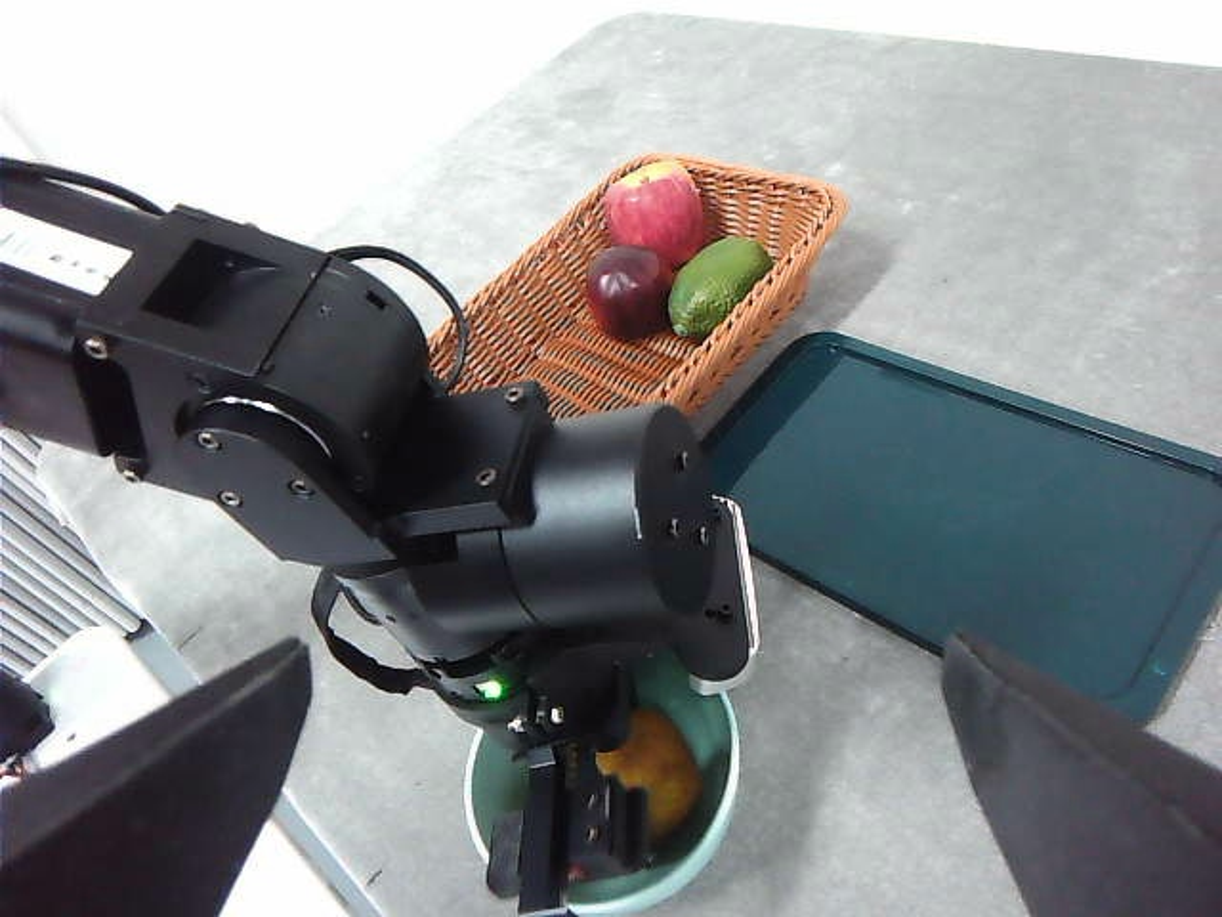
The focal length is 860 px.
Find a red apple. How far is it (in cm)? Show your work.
Position in the image: (652, 209)
Edge pixels: (642, 167), (665, 258)
Apparent size = √((665 - 642)² + (258 - 167)²) = 94 px
Physical size ≈ 6.7 cm
Depth = focal length × physical size / apparent size = 860 × 6.7 / 94 = 61.3 cm
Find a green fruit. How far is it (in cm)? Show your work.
Position in the image: (715, 281)
Edge pixels: (672, 323), (755, 241)
Apparent size = √((755 - 672)² + (323 - 241)²) = 117 px
Physical size ≈ 7.5 cm
Depth = focal length × physical size / apparent size = 860 × 7.5 / 117 = 55.1 cm
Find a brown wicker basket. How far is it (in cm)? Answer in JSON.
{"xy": [537, 333], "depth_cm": 62.0}
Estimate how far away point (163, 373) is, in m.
0.207
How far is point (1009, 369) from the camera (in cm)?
50.9
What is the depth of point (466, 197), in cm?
82.0
